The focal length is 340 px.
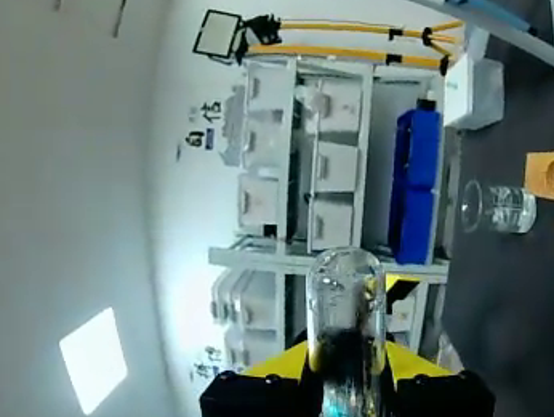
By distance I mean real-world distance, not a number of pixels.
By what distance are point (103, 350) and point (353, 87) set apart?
7.782ft

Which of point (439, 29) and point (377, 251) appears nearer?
point (439, 29)

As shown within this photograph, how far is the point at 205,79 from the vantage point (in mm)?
2464

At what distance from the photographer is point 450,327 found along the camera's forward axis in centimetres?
60.5

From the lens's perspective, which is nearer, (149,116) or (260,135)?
(260,135)

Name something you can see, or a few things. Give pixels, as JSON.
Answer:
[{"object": "test tube", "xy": [346, 305]}]

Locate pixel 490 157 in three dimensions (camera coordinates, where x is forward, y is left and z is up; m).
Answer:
(0.474, -0.348, 0.089)

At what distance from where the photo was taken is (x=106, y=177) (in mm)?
2193

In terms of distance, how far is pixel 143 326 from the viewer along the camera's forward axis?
267.4 cm

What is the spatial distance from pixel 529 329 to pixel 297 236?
204.9 cm

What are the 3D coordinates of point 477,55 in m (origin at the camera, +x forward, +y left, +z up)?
(0.421, -0.299, 0.247)

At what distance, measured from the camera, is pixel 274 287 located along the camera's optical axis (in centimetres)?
211.8

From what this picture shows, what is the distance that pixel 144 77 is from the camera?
2.451 meters

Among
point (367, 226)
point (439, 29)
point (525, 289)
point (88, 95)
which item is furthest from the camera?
point (367, 226)

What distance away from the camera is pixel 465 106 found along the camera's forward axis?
440 millimetres

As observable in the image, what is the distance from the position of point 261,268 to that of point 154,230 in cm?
124.5

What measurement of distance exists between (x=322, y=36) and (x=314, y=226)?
1384 millimetres

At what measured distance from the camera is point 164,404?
287.5 cm
